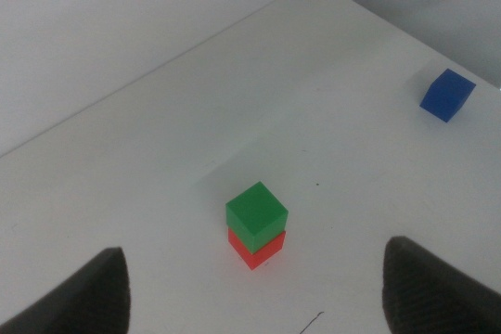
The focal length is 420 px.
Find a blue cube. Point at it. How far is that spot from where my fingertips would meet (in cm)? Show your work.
Where the fingertips would meet: at (258, 276), depth ~ 11.9 cm
Blue cube: at (446, 95), depth ~ 62.7 cm
Forward = object depth - fingertip depth = 62.7 - 11.9 = 50.8 cm
Right of the fingertips ~ 29.6 cm
Down from the fingertips ~ -13.8 cm
Distance = sqrt(forward**2 + right**2 + down**2) = sqrt(50.8**2 + 29.6**2 + (-13.8)**2) = 60.4 cm
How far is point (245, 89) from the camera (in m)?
0.73
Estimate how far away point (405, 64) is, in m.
0.76
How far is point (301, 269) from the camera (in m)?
0.53
